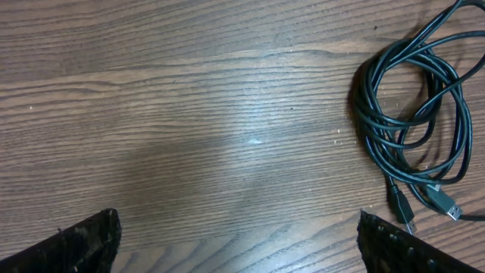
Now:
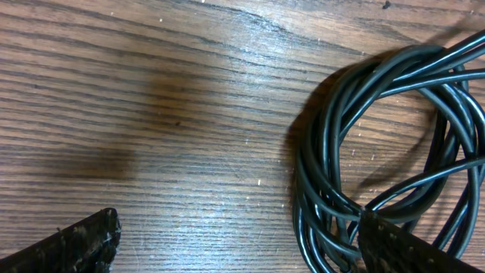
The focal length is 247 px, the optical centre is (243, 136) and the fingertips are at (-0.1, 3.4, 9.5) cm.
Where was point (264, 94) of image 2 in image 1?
[328, 85]
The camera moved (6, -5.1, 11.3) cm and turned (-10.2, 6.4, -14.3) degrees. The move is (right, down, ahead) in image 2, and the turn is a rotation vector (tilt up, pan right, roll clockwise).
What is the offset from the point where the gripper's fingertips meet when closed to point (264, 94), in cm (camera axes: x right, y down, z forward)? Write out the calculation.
Match in image 1: (328, 85)
Lens distortion: small
Corrected for the turn = (328, 85) rotated by (10.2, -6.4, 14.3) degrees = (317, 60)
Shift in x = 317 - 264 = 53 px
Pixels from centre = 317 - 243 = 74 px
Depth = (focal length * move right - pixels from centre * move ahead) / shift = (247 * 6 - 74 * 11.3) / 53 = (1482 - 836.2) / 53 = 645.8 / 53 = 12.2 cm
Right of the camera = (x - centre x) * depth / focal length = (264 - 243) * 12.2 / 247 = 1.0 cm
Down from the camera = (y - centre y) * depth / focal length = (94 - 136) * 12.2 / 247 = -2.1 cm
From the fingertips = (right, down, depth) - fingertips = (1.0, -2.1, 12.2) - (-0.1, 3.4, 9.5) = (1.1, -5.5, 2.7) cm
Would the fingertips close on that exact spot? no
